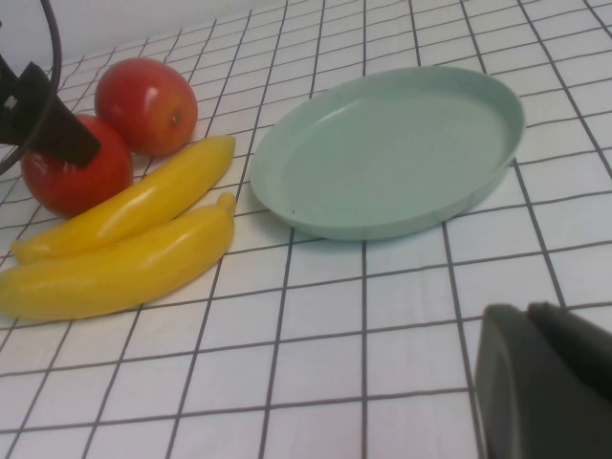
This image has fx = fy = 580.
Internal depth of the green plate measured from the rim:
15 mm
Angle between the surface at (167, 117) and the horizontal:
90 degrees
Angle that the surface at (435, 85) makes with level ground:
40 degrees
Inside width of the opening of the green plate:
175 mm
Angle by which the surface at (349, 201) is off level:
1 degree
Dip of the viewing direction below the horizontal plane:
39 degrees
